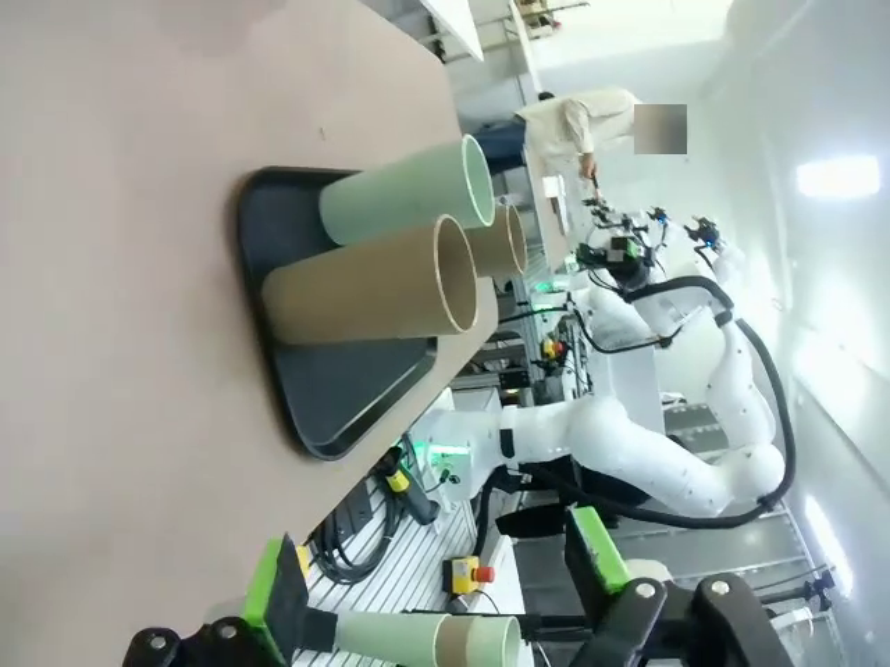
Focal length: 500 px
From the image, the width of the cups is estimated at 7.1 cm.
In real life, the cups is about 16.6 cm long.
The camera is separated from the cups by 33.3 cm.
